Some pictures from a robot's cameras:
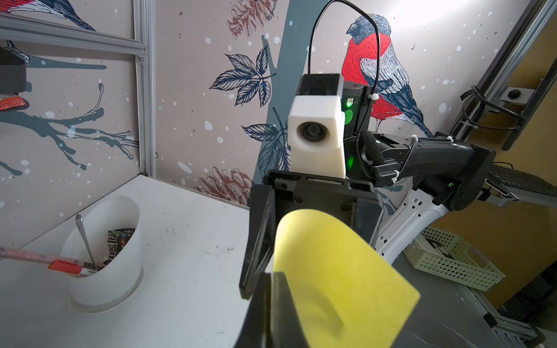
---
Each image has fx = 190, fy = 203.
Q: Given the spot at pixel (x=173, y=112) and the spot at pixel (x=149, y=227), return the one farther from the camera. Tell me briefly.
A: Looks like the spot at pixel (x=173, y=112).
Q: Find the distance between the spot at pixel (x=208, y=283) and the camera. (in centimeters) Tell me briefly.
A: Around 47.4 centimeters.
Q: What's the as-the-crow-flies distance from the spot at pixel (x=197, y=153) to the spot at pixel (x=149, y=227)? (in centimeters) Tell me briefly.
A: ~30.1 centimeters
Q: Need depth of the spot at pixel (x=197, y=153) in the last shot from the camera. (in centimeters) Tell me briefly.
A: 76.6 centimeters.
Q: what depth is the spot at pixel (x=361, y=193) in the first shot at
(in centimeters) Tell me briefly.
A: Around 16.2 centimeters.
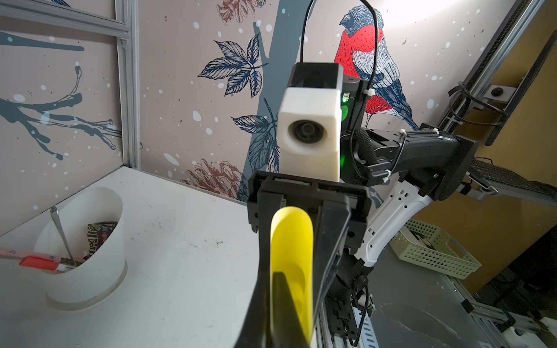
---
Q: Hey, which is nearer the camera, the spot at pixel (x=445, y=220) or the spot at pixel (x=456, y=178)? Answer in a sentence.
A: The spot at pixel (x=456, y=178) is the nearer one.
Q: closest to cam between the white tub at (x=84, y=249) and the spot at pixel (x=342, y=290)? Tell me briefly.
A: The white tub at (x=84, y=249).
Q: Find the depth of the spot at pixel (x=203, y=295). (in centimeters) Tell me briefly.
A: Maybe 43.2 centimeters.
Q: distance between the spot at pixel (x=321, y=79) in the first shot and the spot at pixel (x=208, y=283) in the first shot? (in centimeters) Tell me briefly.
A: Roughly 50.2 centimeters in a straight line.
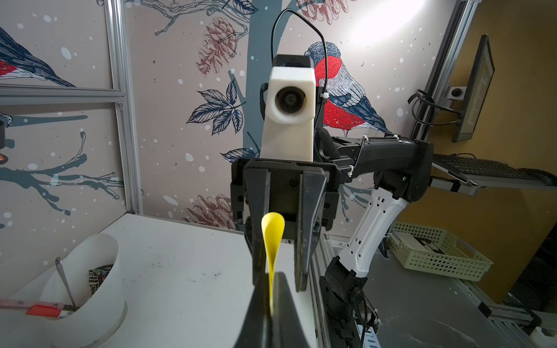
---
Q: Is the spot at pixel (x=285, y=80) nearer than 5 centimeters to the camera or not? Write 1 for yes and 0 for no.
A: 0
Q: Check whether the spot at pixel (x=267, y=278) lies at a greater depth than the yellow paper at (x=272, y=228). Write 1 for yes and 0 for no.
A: 0
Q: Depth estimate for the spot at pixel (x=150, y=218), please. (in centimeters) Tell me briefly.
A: Around 76.0 centimeters.
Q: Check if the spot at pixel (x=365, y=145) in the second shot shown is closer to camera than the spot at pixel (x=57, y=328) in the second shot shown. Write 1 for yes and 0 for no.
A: 1
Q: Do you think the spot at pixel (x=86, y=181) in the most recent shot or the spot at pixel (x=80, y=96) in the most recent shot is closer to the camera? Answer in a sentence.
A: The spot at pixel (x=80, y=96) in the most recent shot is in front.
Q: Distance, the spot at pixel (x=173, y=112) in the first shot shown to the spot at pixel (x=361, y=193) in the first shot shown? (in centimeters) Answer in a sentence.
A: That's roughly 73.5 centimeters.
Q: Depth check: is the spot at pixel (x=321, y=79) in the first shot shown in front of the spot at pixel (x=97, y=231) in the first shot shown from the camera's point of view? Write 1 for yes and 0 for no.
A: 1
